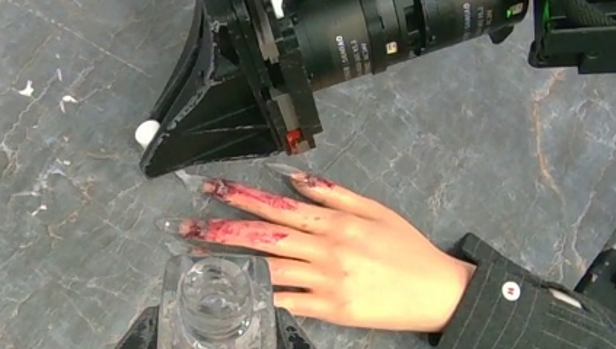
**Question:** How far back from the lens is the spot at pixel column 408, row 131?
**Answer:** Depth: 47.5 centimetres.

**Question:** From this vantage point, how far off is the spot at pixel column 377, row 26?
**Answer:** 29.5 centimetres, roughly.

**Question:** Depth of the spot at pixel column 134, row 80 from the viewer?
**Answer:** I'd estimate 40.2 centimetres.

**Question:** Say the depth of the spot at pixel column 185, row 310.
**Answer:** The depth is 12.3 centimetres.

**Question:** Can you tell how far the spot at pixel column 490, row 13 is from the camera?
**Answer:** The camera is 30.2 centimetres from the spot at pixel column 490, row 13.

